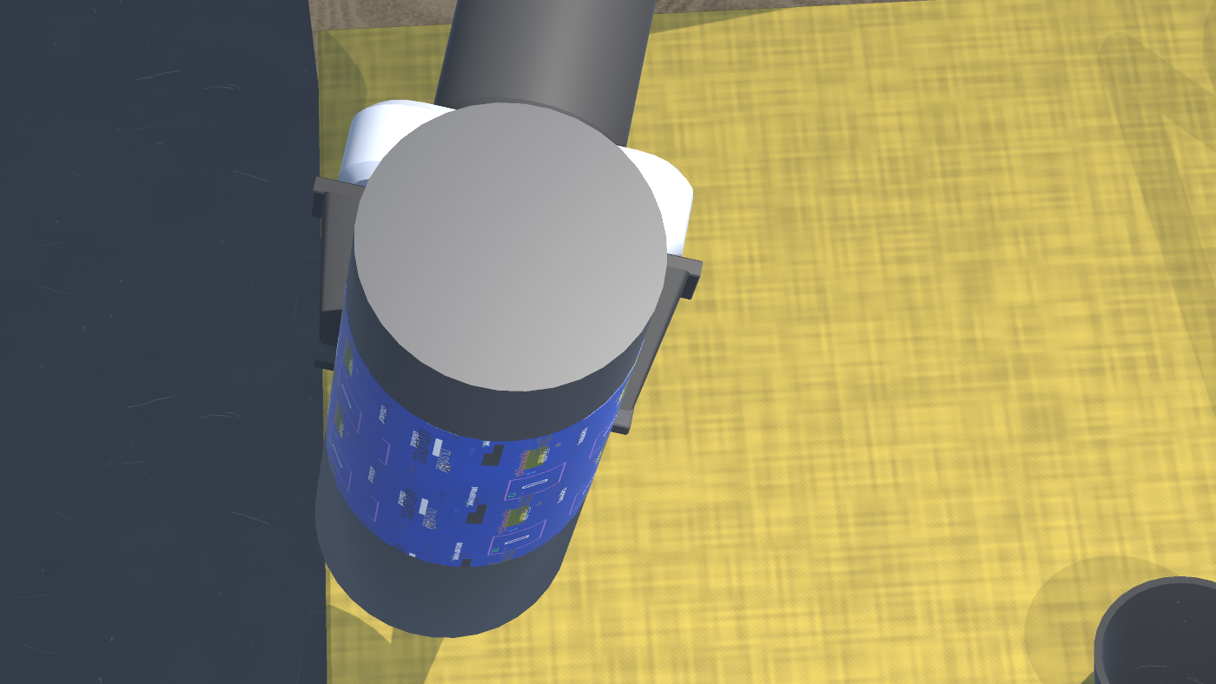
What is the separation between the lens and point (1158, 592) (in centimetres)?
127.0

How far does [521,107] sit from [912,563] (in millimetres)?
465

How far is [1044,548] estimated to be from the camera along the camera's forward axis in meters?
1.371

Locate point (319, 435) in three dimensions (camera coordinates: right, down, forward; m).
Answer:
(-0.196, 0.063, 2.283)

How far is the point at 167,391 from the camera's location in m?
2.304

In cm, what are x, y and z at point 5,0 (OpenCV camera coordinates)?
(-44.9, -25.5, 250.6)

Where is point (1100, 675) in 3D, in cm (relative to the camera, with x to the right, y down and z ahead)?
(18.2, 12.4, 124.5)

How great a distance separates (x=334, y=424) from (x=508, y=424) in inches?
4.30

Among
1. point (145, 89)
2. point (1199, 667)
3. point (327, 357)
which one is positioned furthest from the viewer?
point (145, 89)

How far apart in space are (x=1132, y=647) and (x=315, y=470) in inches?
41.55

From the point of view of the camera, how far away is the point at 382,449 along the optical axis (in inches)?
39.33

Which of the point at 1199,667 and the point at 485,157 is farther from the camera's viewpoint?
the point at 1199,667

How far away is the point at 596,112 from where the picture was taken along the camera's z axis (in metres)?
1.103

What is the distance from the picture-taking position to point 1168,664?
1.304 m

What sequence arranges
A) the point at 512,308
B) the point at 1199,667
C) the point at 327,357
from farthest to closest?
the point at 1199,667 → the point at 327,357 → the point at 512,308

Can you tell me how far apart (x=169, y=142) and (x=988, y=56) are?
3.383 ft

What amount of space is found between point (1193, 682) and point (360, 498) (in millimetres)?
407

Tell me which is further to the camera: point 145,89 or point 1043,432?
point 145,89

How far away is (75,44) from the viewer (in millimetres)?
2481

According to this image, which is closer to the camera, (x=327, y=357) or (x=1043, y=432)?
(x=327, y=357)

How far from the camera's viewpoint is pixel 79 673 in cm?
217.8

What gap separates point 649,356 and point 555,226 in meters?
0.157

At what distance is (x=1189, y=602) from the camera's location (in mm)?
1275
